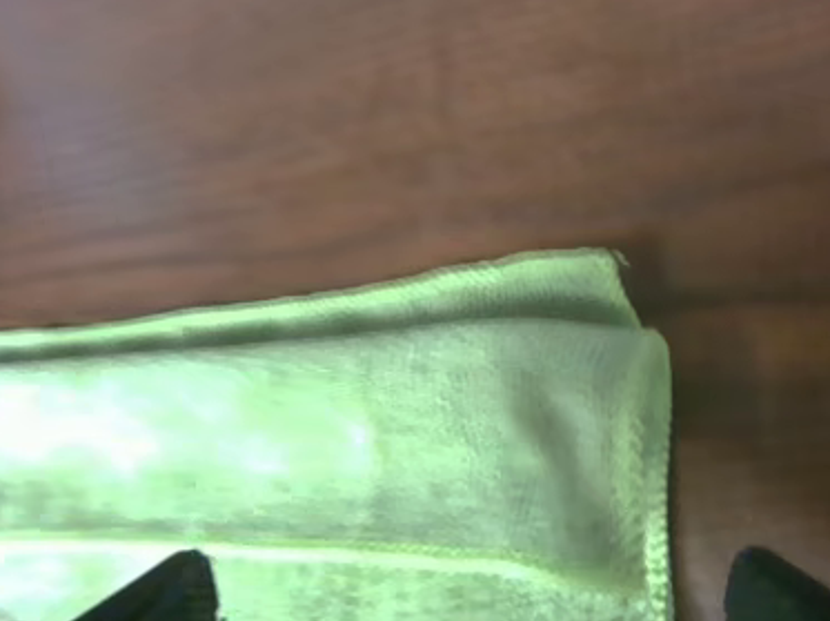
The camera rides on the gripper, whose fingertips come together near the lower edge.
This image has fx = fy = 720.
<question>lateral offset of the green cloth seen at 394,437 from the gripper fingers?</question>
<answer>I'd say 16 millimeters left.</answer>
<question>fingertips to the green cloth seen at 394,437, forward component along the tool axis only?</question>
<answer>Around 72 millimeters forward.</answer>
